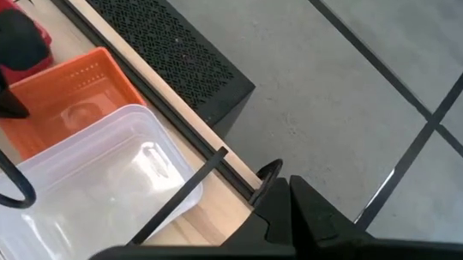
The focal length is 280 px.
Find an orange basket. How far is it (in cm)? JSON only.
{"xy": [75, 93], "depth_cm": 40.4}
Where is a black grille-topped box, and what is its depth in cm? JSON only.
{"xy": [198, 72], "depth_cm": 82.6}
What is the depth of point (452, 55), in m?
1.997
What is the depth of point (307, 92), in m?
1.597
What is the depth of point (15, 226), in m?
0.303
